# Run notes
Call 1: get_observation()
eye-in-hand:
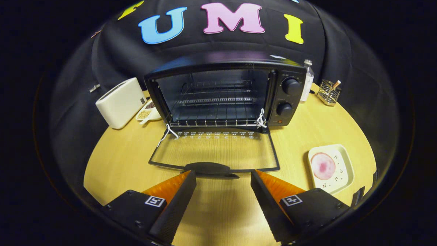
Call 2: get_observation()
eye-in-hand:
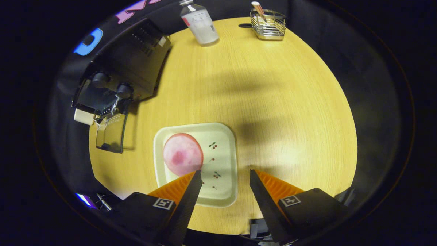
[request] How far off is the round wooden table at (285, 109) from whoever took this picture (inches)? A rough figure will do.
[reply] approximately 6in
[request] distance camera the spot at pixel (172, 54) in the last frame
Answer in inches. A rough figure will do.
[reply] approximately 11in
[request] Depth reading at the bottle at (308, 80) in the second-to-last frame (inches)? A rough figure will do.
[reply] approximately 12in
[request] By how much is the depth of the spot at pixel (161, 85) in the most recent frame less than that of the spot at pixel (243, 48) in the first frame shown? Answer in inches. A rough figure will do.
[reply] 12in
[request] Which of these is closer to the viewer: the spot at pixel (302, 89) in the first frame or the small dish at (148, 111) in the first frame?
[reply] the spot at pixel (302, 89) in the first frame
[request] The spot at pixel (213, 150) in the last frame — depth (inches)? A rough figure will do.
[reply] approximately 7in
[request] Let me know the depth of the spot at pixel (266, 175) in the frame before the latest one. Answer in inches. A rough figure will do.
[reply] approximately 5in
